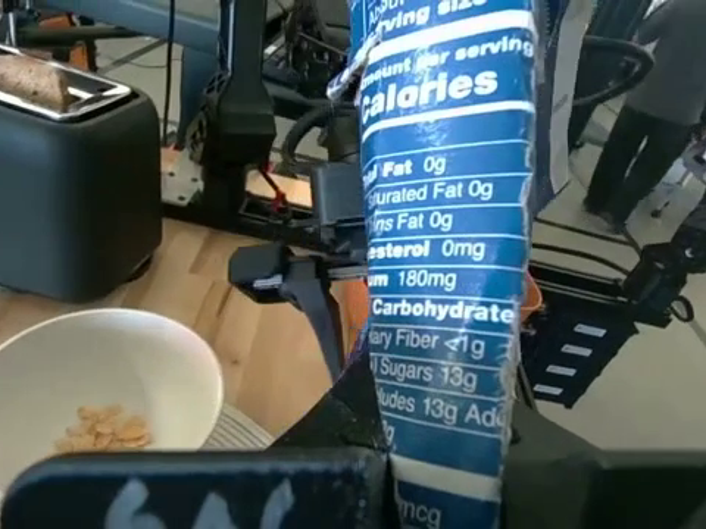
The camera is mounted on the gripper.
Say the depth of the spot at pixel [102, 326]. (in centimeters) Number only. 32.9
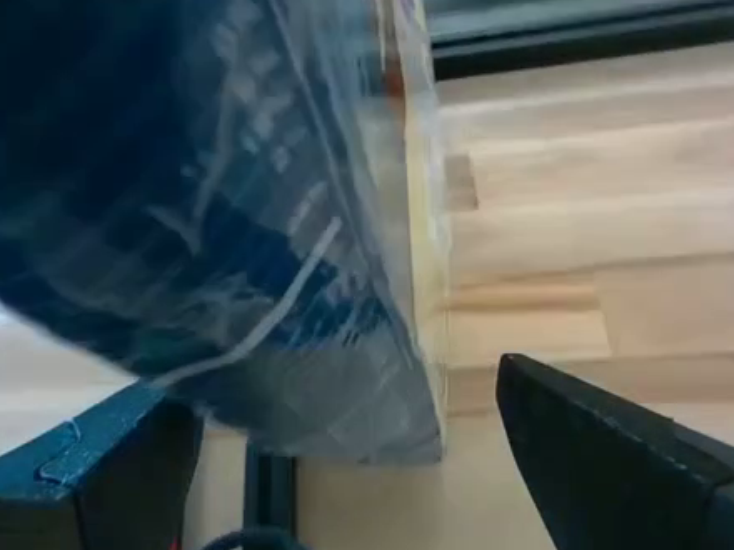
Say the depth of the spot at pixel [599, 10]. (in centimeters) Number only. 34.3
